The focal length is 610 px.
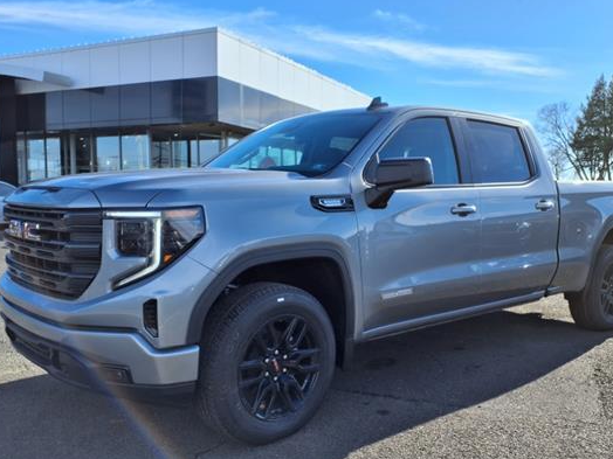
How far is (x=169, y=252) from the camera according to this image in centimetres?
287

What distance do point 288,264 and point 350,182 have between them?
1.99 feet

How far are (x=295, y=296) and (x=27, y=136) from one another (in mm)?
30103

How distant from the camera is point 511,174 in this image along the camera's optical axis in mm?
4829

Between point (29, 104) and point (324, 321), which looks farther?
point (29, 104)

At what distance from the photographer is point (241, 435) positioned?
3142 millimetres

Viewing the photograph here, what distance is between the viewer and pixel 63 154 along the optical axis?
96.8ft

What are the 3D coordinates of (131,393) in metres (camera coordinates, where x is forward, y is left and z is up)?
(2.90, 0.84, -0.78)

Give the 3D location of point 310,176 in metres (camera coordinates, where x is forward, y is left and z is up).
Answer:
(3.58, -0.02, 0.31)

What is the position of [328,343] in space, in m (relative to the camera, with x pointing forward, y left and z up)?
(3.47, -0.12, -0.66)

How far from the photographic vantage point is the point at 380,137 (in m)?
3.89

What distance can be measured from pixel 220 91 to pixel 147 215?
71.0ft

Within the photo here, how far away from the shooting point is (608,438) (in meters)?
3.34

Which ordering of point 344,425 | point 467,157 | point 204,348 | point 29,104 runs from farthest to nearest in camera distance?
point 29,104 > point 467,157 > point 344,425 > point 204,348

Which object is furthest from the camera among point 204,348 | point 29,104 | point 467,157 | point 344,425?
point 29,104

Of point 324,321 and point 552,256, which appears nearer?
point 324,321

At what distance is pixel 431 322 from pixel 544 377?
1.05m

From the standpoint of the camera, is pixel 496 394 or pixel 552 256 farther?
pixel 552 256

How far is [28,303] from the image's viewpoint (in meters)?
3.28

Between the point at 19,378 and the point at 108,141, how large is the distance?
25182 mm

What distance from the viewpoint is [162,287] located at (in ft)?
9.25

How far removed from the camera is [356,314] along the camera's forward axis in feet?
11.8

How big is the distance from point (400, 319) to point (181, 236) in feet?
5.46
